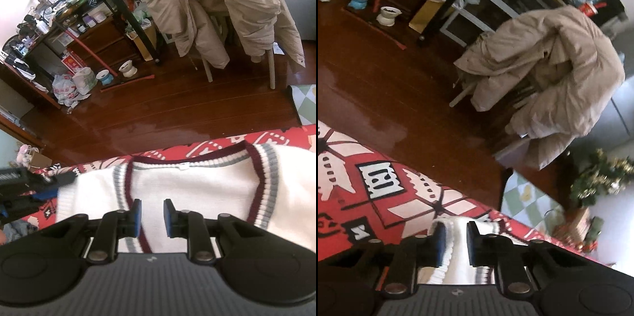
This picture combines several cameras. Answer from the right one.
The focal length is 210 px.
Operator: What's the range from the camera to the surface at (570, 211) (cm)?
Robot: about 132.1 cm
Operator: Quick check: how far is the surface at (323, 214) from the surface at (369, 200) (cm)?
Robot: about 4.4 cm
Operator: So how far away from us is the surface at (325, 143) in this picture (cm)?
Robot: about 15.1 cm
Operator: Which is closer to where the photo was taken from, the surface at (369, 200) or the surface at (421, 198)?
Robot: the surface at (369, 200)
